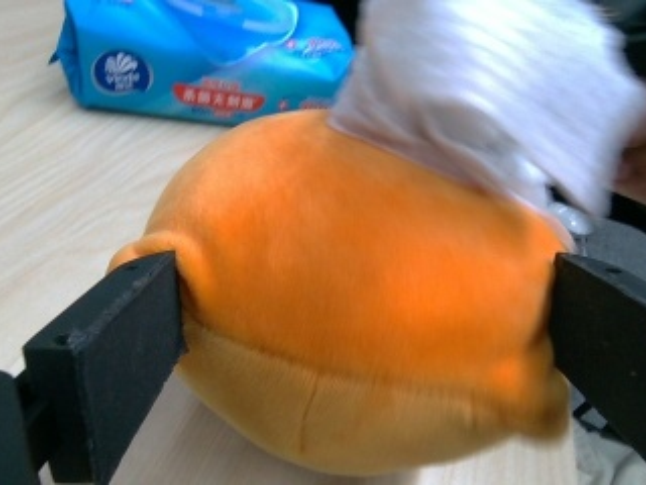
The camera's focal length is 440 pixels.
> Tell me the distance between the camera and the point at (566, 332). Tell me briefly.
Maybe 0.088 m.
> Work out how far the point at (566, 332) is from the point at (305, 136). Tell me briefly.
roughly 0.067 m
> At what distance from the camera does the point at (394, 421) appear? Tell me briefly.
About 0.096 m from the camera.
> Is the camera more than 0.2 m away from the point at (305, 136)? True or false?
false
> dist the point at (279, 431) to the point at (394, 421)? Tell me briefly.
Roughly 0.029 m.
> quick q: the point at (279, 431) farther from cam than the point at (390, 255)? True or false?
true
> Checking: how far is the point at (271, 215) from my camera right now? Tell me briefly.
Roughly 0.087 m.
